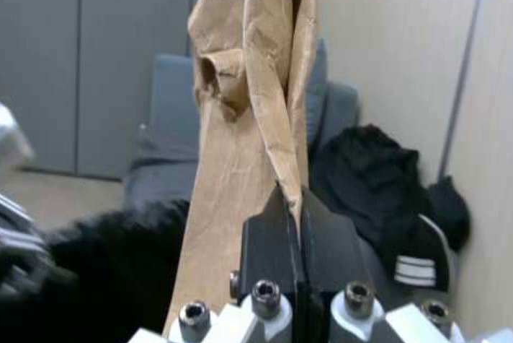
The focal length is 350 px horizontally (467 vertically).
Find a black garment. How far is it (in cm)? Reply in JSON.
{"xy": [364, 175], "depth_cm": 96.4}
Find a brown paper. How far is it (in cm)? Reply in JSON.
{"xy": [253, 45], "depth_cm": 14.7}
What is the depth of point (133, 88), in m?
1.780
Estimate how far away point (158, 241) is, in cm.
34.6
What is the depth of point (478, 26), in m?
0.836
